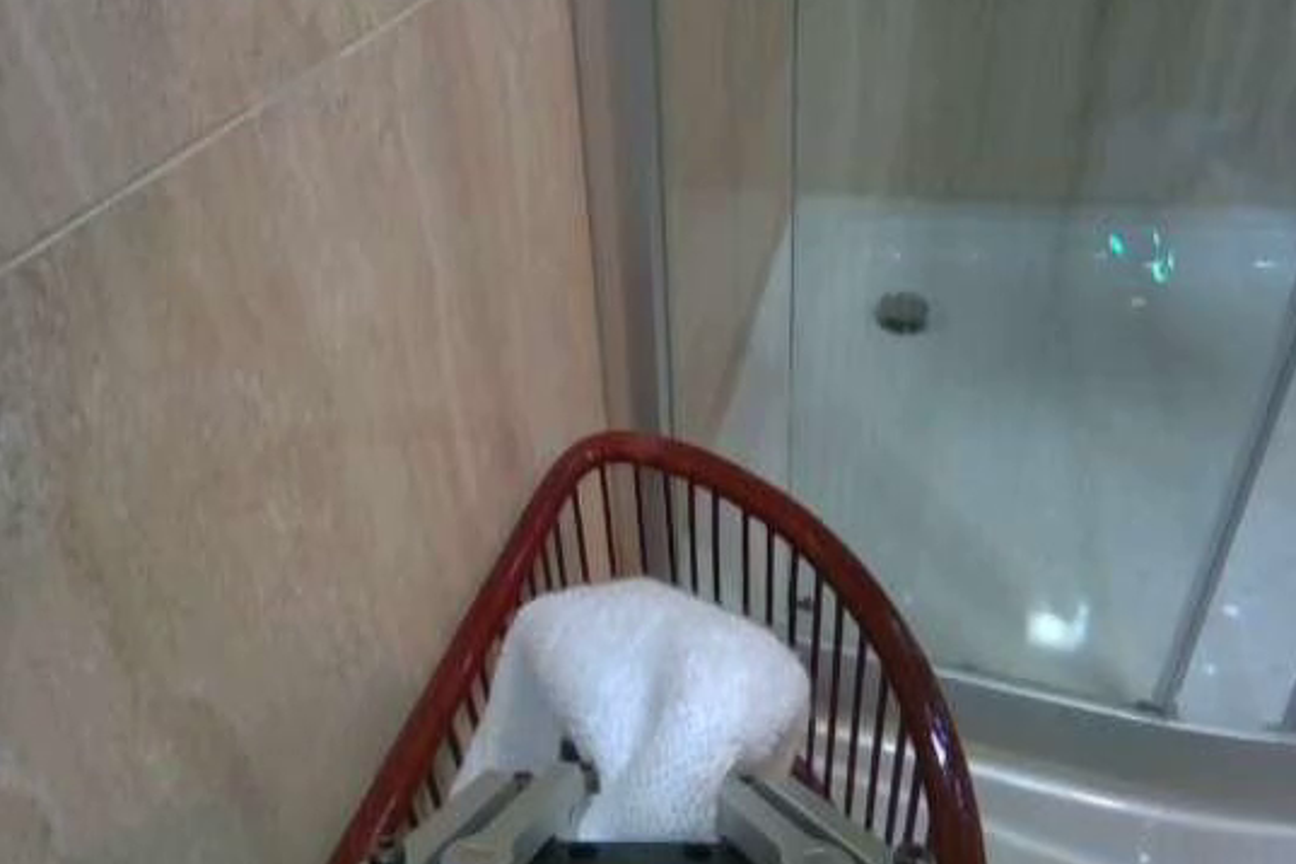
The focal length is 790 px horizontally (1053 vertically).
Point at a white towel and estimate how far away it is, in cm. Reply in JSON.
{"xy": [672, 691], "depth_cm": 16.4}
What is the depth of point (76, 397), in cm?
20.8
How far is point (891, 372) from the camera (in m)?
0.517
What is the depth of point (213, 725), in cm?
26.4
